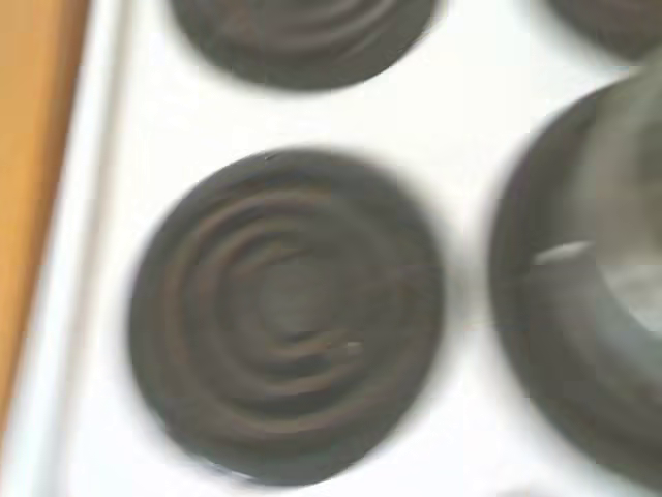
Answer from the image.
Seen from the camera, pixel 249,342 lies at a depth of 362 mm.
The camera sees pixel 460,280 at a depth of 371 mm.
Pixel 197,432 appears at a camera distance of 345 mm.
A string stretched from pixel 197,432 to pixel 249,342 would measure 57 mm.
